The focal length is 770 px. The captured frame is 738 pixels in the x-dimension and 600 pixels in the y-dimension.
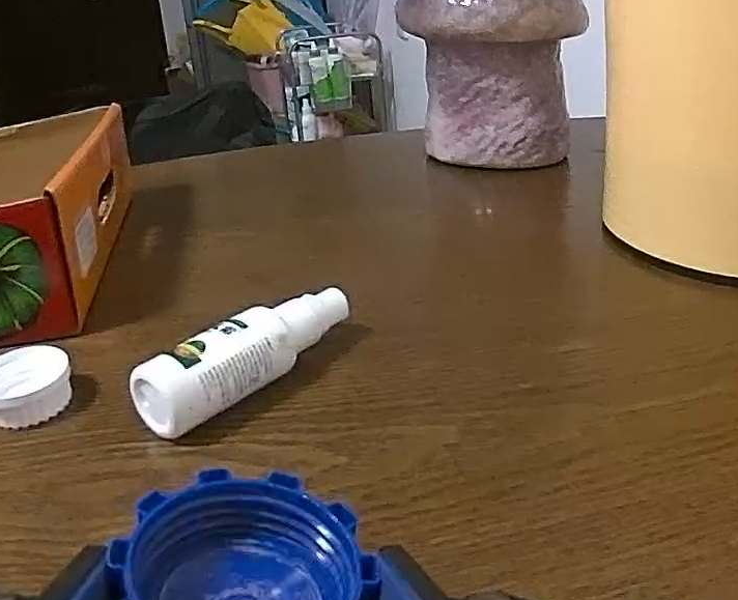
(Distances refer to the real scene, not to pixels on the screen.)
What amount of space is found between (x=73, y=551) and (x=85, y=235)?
19.7 cm

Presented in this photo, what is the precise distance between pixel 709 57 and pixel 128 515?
1.020 ft

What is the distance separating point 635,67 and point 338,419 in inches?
9.15

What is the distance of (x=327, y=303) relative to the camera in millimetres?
308

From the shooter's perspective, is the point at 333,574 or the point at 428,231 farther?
the point at 428,231

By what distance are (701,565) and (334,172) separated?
0.406 meters

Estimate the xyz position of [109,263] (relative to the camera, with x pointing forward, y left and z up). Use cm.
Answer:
(42.0, 14.5, 2.2)

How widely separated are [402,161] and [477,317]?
25.8cm

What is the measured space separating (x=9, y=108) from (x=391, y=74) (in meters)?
3.247

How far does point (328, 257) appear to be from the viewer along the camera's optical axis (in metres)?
0.406

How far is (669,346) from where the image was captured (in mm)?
305

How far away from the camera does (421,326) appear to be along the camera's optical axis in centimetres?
33.0

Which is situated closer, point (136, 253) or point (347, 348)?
point (347, 348)

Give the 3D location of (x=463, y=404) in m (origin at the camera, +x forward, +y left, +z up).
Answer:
(0.275, -0.034, -0.037)

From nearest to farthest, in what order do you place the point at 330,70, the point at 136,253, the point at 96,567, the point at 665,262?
1. the point at 96,567
2. the point at 665,262
3. the point at 136,253
4. the point at 330,70

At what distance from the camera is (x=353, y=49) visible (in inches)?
77.31

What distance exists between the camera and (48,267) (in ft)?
1.053

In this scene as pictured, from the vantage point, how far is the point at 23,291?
323 mm

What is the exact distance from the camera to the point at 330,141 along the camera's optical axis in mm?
627

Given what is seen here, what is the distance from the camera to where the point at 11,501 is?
0.233m

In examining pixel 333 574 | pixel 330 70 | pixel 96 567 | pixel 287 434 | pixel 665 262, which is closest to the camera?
pixel 96 567

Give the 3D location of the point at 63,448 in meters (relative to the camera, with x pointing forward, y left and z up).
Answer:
(0.260, 0.110, -0.053)
